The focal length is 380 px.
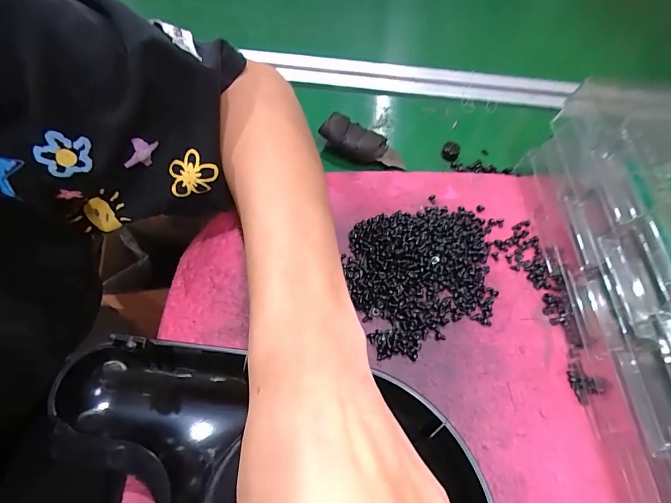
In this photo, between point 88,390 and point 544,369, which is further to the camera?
point 544,369

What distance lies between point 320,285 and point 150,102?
160mm

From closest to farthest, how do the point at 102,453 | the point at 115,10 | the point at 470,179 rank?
1. the point at 102,453
2. the point at 115,10
3. the point at 470,179

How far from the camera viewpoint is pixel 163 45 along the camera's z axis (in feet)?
0.693

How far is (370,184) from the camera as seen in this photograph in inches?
11.35

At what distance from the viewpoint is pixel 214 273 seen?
25.0 centimetres

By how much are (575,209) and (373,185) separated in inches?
5.35

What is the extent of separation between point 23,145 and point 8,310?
10.7 centimetres

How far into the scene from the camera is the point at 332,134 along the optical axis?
29.9 cm

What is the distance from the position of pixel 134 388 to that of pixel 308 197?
0.139m

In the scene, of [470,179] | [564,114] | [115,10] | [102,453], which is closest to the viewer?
[102,453]

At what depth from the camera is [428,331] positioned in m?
0.235

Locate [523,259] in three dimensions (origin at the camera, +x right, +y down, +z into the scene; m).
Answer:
(0.130, 0.006, 0.264)

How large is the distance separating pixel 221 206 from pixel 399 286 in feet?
0.450

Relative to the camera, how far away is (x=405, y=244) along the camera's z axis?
25.0 cm

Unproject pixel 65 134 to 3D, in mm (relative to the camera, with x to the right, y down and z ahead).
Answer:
(-142, -62, 200)

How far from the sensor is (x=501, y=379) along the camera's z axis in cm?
22.4

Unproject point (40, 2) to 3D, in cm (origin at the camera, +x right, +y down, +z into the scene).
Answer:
(-14.0, -11.8, 18.1)

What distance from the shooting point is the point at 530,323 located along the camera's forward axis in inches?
9.58

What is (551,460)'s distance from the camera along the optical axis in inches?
8.04

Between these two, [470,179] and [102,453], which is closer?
[102,453]

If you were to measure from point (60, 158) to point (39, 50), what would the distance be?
2.08 inches

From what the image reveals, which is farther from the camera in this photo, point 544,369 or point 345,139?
point 345,139
